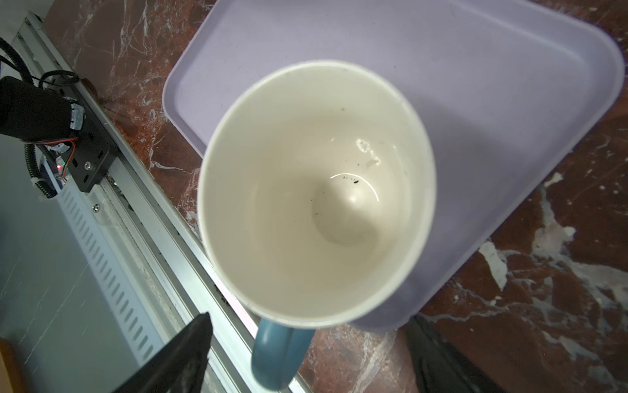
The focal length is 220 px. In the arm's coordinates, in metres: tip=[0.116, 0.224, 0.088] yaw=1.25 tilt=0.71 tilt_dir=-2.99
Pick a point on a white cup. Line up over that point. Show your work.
White cup: at (347, 201)
Where the gripper would land: (302, 324)
Error right in the picture ≈ 0.010 m
Error up in the picture ≈ 0.057 m
Picture right, in the arm's axes = (cos(yaw), sin(yaw)) = (cos(1.25), sin(1.25)) = (0.315, 0.949)
Picture up, in the arm's axes = (-sin(yaw), cos(yaw)) = (-0.949, 0.315)
Move = error right × picture right + error up × picture up = 0.010 × (0.315, 0.949) + 0.057 × (-0.949, 0.315) = (-0.051, 0.027) m
Target = tip + move = (0.116, 0.224) + (-0.051, 0.027) = (0.065, 0.251) m
Length of the move = √((-0.051)² + 0.027²) = 0.058 m
Already lined up (within 0.02 m)? 0.058 ≥ 0.02, so no
